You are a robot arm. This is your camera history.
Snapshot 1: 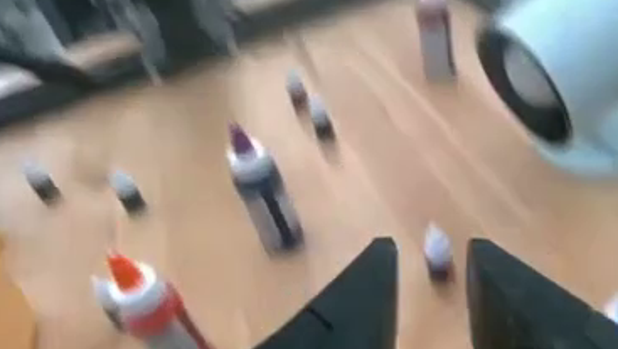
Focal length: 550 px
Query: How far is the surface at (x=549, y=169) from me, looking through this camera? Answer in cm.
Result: 44.1 centimetres
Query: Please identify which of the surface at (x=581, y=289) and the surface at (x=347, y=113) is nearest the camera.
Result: the surface at (x=581, y=289)
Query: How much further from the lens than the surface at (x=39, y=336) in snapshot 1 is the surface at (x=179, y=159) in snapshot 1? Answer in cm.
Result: 14.2 centimetres
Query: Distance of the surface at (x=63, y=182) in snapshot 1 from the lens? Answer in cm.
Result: 62.4 centimetres
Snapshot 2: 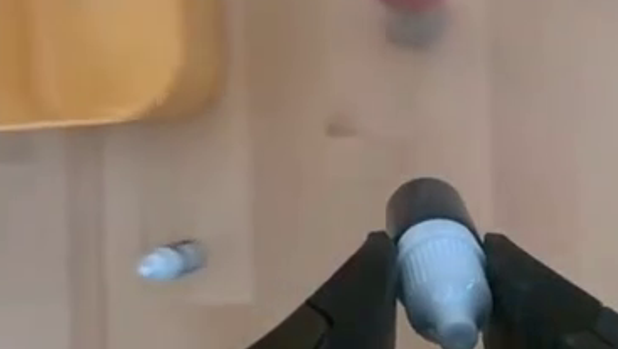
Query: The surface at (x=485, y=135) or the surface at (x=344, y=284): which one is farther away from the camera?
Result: the surface at (x=485, y=135)
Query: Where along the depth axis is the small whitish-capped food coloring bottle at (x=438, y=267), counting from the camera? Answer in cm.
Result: 9.1 centimetres
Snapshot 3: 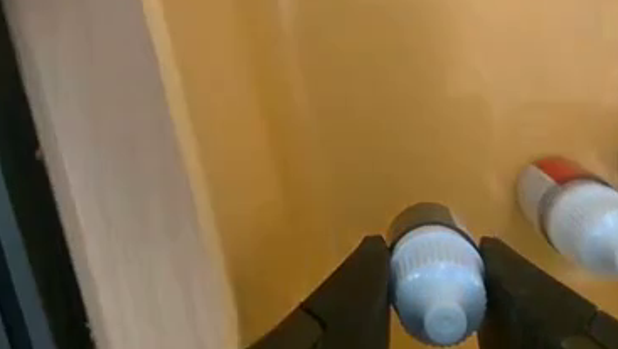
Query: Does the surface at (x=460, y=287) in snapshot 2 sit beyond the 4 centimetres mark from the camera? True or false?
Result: true
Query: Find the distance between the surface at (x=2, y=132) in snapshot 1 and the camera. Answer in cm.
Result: 75.3 centimetres
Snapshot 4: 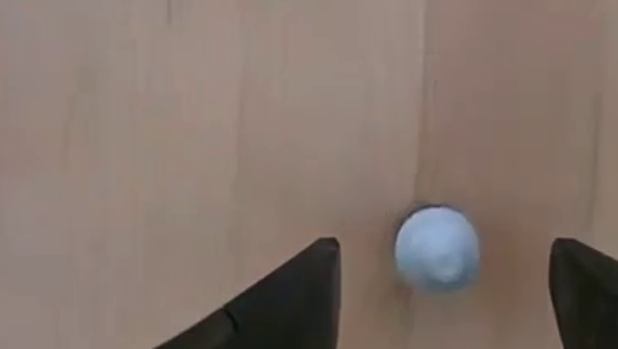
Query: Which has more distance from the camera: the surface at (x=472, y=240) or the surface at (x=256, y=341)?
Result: the surface at (x=472, y=240)
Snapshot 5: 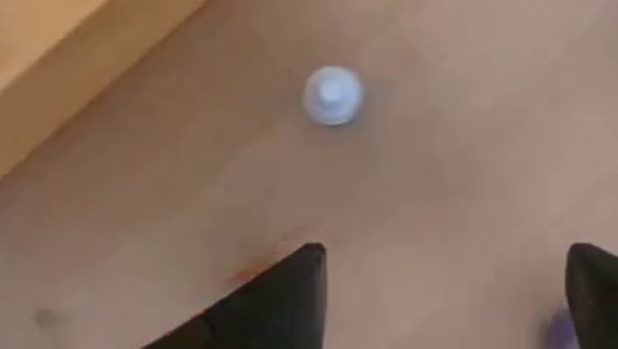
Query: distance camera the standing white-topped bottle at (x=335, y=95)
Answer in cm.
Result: 15.7 centimetres
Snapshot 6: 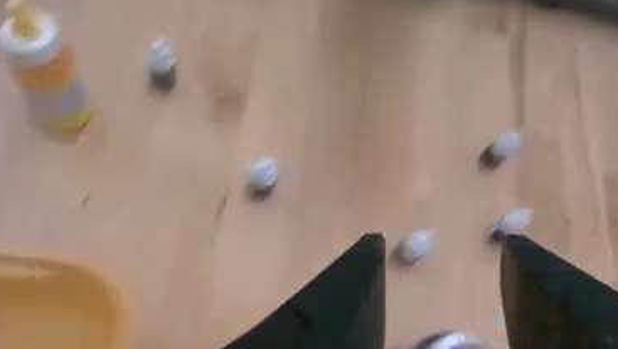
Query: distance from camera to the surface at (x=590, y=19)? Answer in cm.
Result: 57.0 centimetres
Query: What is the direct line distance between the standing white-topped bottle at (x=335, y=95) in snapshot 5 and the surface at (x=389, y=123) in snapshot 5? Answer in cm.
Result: 4.4 centimetres
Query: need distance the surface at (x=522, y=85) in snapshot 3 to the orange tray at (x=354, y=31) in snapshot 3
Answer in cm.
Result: 4.4 centimetres
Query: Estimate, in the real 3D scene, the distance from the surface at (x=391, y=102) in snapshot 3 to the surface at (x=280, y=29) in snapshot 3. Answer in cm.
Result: 3.2 centimetres
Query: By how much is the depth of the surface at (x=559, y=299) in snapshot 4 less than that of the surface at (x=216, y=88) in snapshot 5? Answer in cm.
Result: 10.6 centimetres
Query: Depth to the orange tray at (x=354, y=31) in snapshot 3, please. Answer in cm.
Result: 13.3 centimetres
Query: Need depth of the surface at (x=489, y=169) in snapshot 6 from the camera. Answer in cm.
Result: 46.3 centimetres
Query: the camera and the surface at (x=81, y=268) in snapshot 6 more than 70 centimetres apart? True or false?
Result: false
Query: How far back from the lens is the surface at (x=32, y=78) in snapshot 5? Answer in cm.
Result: 13.1 centimetres
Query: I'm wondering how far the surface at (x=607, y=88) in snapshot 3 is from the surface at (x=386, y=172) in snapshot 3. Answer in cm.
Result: 5.9 centimetres
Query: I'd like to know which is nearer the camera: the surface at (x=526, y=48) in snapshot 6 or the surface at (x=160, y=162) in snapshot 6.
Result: the surface at (x=160, y=162) in snapshot 6
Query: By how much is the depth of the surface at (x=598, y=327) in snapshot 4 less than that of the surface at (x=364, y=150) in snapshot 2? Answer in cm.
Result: 23.5 centimetres
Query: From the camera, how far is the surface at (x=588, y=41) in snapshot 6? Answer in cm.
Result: 55.5 centimetres
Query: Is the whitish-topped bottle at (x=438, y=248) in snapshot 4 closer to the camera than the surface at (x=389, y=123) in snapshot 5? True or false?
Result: true
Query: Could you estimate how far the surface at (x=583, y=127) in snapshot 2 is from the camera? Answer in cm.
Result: 28.3 centimetres
